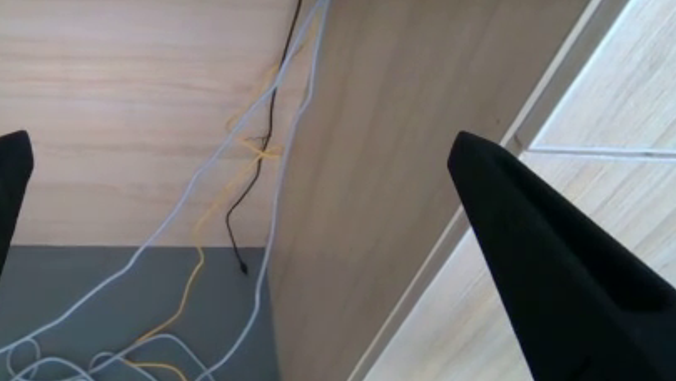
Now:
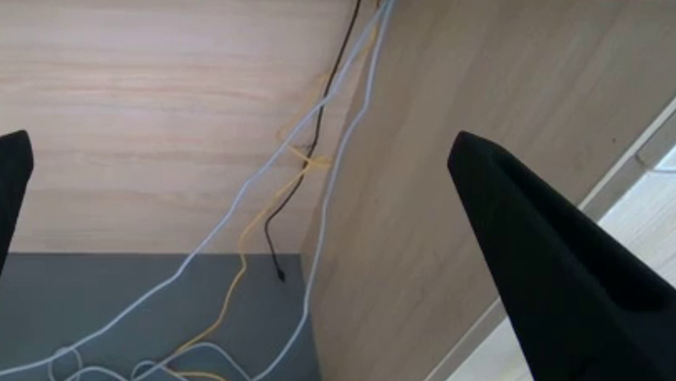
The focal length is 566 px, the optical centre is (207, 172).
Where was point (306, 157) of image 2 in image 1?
[258, 149]
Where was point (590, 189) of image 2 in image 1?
hidden
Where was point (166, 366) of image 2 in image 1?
[123, 357]
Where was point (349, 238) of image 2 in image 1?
[301, 229]
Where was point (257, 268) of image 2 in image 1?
[217, 260]
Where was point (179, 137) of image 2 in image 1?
[135, 129]
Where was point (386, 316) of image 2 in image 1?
[328, 305]
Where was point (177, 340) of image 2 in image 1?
[137, 331]
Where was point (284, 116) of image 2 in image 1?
[238, 107]
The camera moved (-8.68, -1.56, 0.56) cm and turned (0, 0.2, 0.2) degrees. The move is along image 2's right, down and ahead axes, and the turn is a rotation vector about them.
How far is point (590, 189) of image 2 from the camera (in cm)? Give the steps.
In image 1: hidden, so can't triangulate
Depth ≈ 45.6 cm
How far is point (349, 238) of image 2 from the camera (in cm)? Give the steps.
In image 1: (301, 229)
Lens distortion: small
Without the rotation = (301, 229) rotated by (0, -0.2, -0.2) degrees = (299, 229)
Shift in x = 299 - 349 = -50 px
Pixels from centre = 299 - 207 = 92 px
Depth = (focal length * move right - pixels from centre * move ahead) / shift = (566 * (-8.68) - 92 * 0.56) / (-50) = (-4912.88 - 51.52) / (-50) = -4964.4 / (-50) = 99.3 cm
